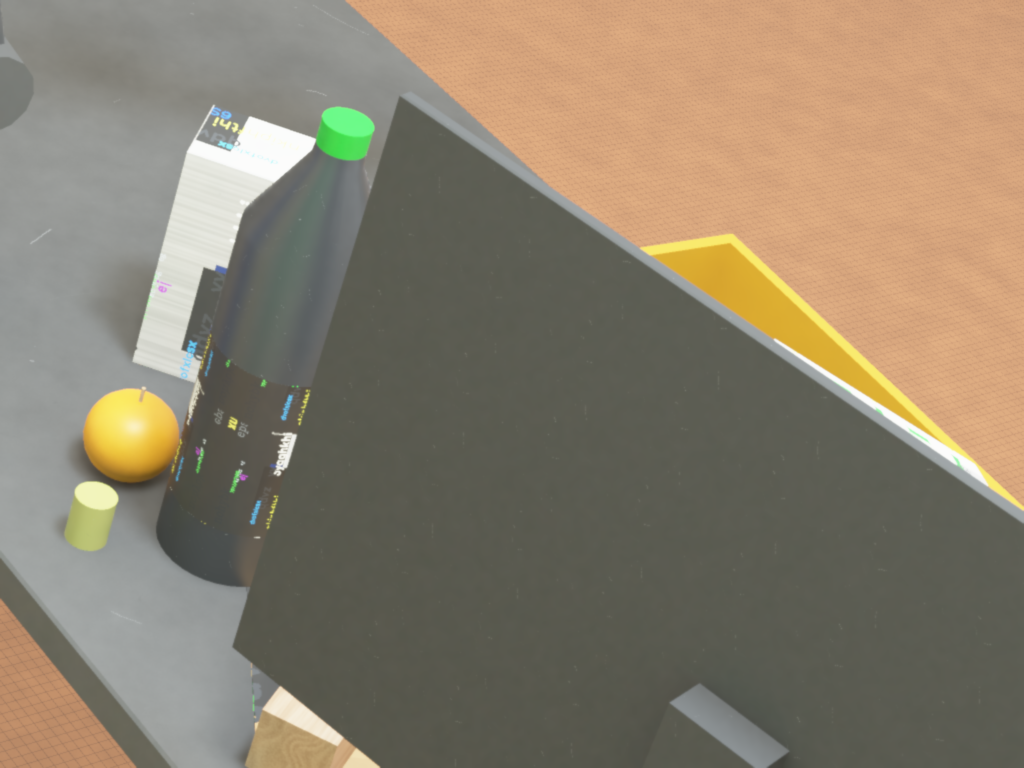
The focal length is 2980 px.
how far is it the bottle located at (264, 355) to the cylinder located at (91, 516)
A: 0.5ft
B: 0.3ft
Answer: A
Figure out whether the spot at pixel (724, 341) or the bottle located at (264, 355) is nearer the camera.
A: the spot at pixel (724, 341)
B: the bottle located at (264, 355)
Answer: A
Between the spot at pixel (814, 734) and the spot at pixel (312, 649), what's the distance?
A: 0.6ft
B: 1.0ft
C: 0.3ft
D: 0.2ft
Answer: B
Please report the distance between the lens and the cylinder located at (91, 516).
A: 5.9ft
B: 1.8ft
C: 10.6ft
D: 3.3ft
Answer: A
Which one is closer up, the spot at pixel (768, 253) or the spot at pixel (97, 407)?
A: the spot at pixel (768, 253)
B: the spot at pixel (97, 407)
Answer: B
Looking at this photo, what's the depth of the spot at pixel (312, 649)?
A: 2.7ft
B: 10.1ft
C: 5.2ft
Answer: C
Where along the depth axis is the spot at pixel (814, 734), counting from the camera?
A: 9.5ft
B: 2.2ft
C: 4.5ft
Answer: C
What's the camera depth reading for the spot at pixel (1004, 725)?
A: 4.3ft
B: 6.9ft
Answer: A
